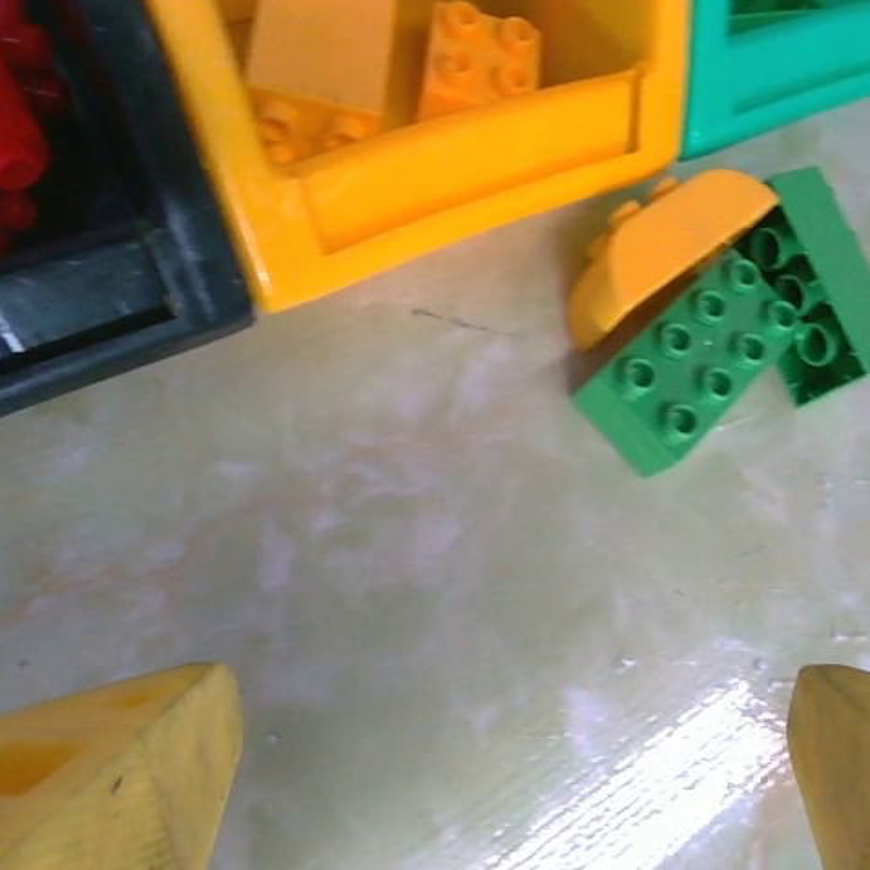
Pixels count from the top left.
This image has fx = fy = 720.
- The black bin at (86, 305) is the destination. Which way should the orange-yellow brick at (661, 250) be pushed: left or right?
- Left
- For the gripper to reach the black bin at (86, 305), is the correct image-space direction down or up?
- Up
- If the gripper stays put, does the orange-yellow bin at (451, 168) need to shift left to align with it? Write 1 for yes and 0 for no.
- 0
